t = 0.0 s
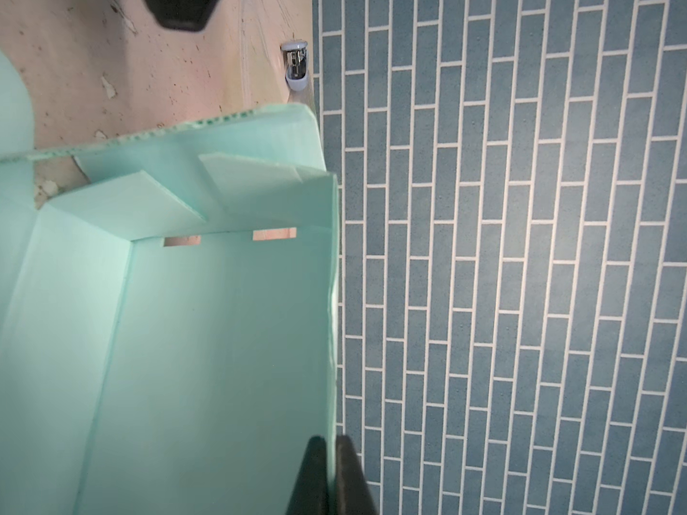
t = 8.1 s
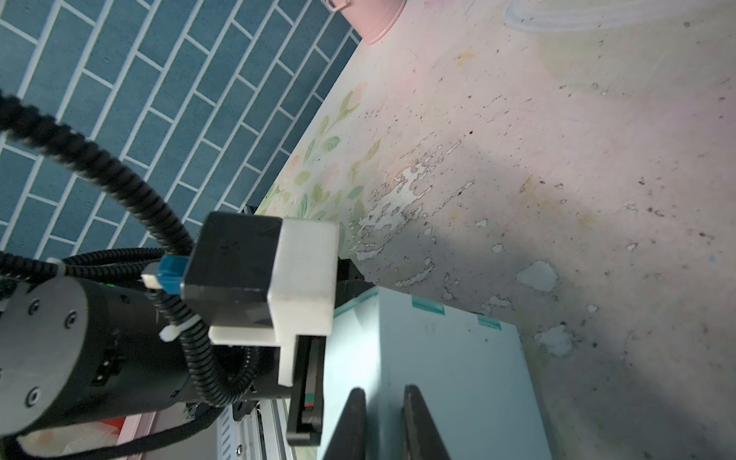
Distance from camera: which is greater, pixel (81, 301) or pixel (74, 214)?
Pixel (74, 214) lies farther out.

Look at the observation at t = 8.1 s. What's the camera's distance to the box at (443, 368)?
It's roughly 111 mm from the lens.

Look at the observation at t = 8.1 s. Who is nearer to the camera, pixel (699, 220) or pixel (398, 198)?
Pixel (699, 220).

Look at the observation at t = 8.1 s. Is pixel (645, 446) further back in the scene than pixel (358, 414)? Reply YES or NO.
YES

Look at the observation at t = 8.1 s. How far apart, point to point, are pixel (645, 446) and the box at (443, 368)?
Approximately 96 mm.

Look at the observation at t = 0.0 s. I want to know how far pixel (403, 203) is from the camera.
Looks like 617 mm.

